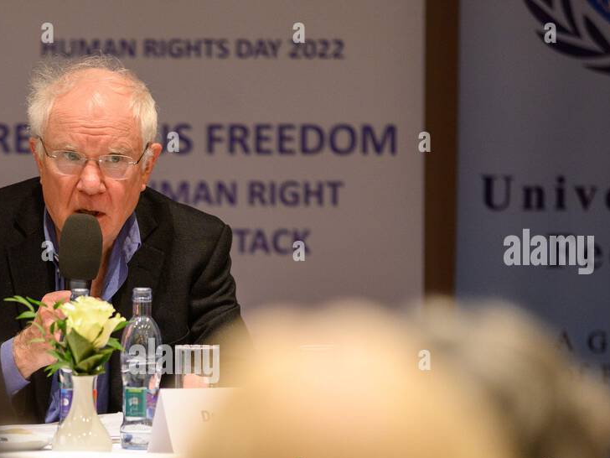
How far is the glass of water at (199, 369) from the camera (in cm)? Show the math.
Edges: (174, 366), (220, 366)
Physical span ≈ 9.9 cm
Apparent span = 220 - 174 = 46 px
Focal length ≈ 2300 px
Depth = focal length × physical span / apparent span = 2300 × 9.9 / 46 = 495.0 cm
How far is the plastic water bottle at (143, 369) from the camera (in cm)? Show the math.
Edges: (141, 287), (141, 450)
Physical span ≈ 34.0 cm
Apparent span = 450 - 287 = 163 px
Depth = focal length × physical span / apparent span = 2300 × 34.0 / 163 = 479.8 cm
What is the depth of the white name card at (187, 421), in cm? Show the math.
Edges: (159, 394), (227, 394)
Physical span ≈ 12.1 cm
Apparent span = 227 - 159 = 68 px
Depth = focal length × physical span / apparent span = 2300 × 12.1 / 68 = 409.3 cm
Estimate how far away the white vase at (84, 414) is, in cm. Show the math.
Edges: (82, 374), (82, 452)
Physical span ≈ 14.4 cm
Apparent span = 452 - 374 = 78 px
Depth = focal length × physical span / apparent span = 2300 × 14.4 / 78 = 424.6 cm
